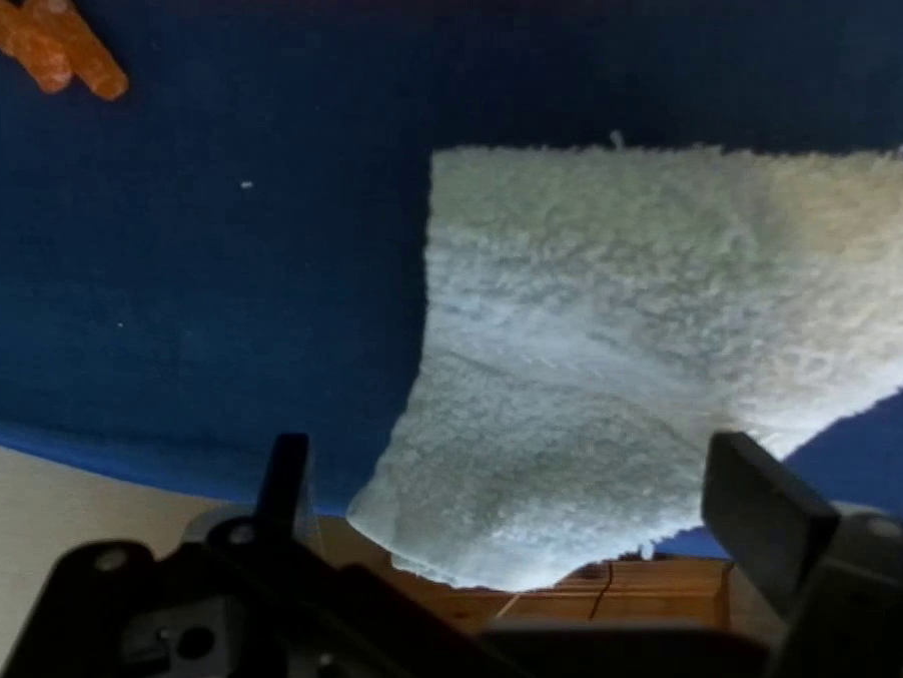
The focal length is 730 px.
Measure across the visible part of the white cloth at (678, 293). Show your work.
True size ~ 8.8 cm
Opposite edges: (678, 148), (678, 533)
Size in pixels = 533 - 148 = 385 px
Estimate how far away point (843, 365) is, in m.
0.149
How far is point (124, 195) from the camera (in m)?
0.206
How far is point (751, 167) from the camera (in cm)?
14.6
